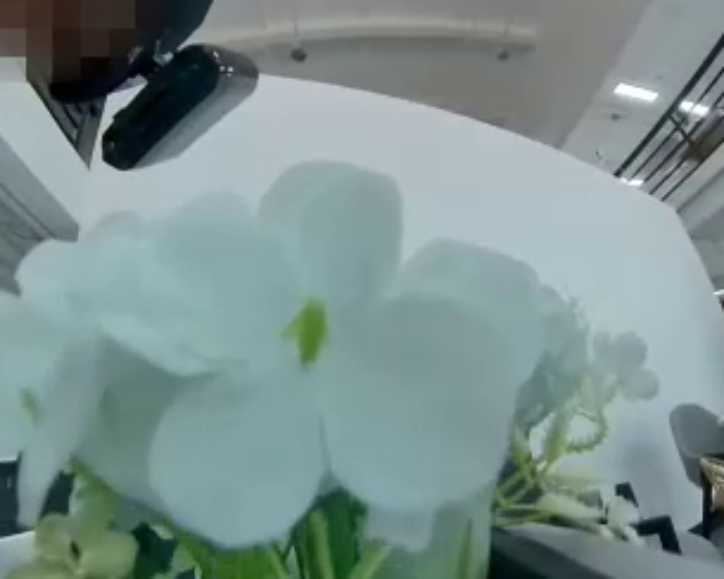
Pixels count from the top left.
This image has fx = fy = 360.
**Question:** I'm wondering how far the surface at (407, 124) is from the surface at (340, 17). In feet, please. Number only.
**Answer:** 11.2

**Question:** what is distance of the surface at (494, 27) to the camera
In feet, please. Number only.
**Answer:** 15.3

**Question:** What distance is the surface at (407, 124) from the camera at? In feet, please. Number only.
**Answer:** 7.2

**Question:** Is the surface at (385, 20) more remote from the camera than the surface at (164, 176)?
**Answer:** yes

**Question:** Tell me the distance from the viewpoint to the surface at (618, 212). In feet, please. Number only.
**Answer:** 7.1

**Question:** Camera-to-surface at (537, 110) range? In feet, please. Number only.
**Answer:** 17.8

**Question:** quick q: the surface at (340, 17) under 5.7 ft from the cam?
**Answer:** no

**Question:** Compute the norm of the vector from the surface at (494, 27) to the surface at (164, 176). In feet, please. Number only.
**Answer:** 17.0

